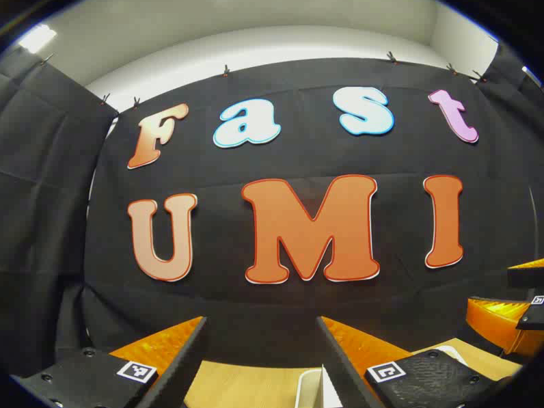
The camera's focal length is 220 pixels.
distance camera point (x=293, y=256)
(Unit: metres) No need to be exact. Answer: approx. 0.57 meters
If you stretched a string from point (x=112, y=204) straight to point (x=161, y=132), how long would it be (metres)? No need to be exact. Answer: approx. 0.41 meters
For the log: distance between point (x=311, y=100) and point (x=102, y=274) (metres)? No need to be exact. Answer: approx. 1.16 meters
